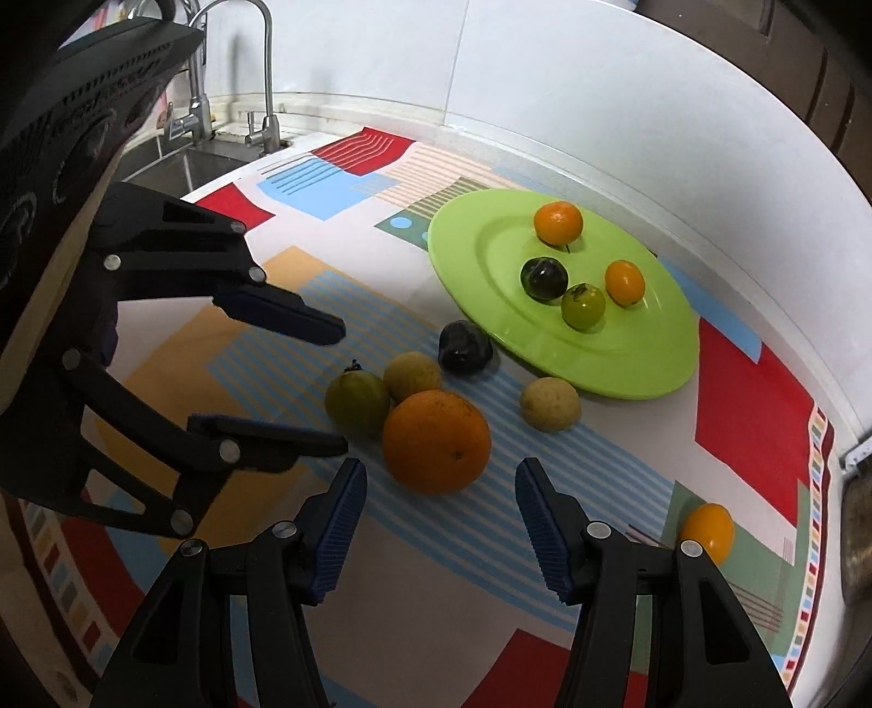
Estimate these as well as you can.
1. What depth would a depth sensor at the camera report for the smoother orange located at x=437, y=436 in meters?
0.114 m
2. Give your best guess for how wide the smoother orange located at x=437, y=436 is. Answer in meters.
0.040 m
3. From the camera's point of view, is the yellow fruit located at x=410, y=372 or the green plate farther away?
the green plate
